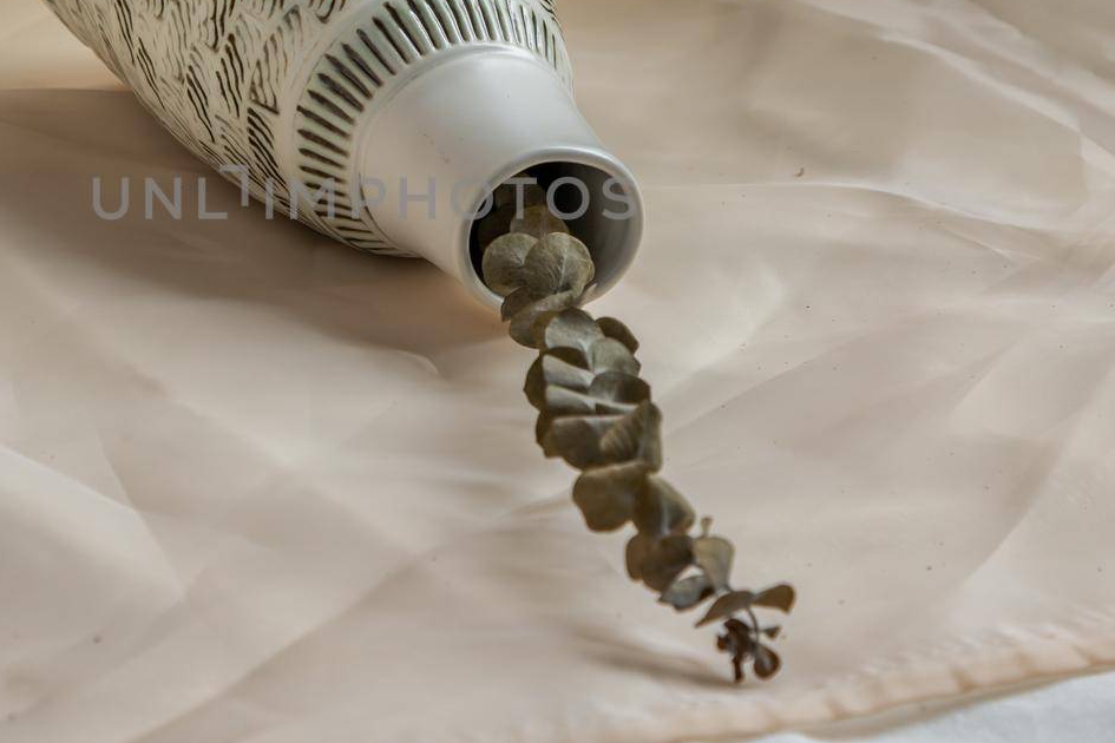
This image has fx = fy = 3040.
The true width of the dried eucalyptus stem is 0.029 m.
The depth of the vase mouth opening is 0.847 m.
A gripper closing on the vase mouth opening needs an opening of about 0.048 m.
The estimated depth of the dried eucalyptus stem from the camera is 0.740 m.
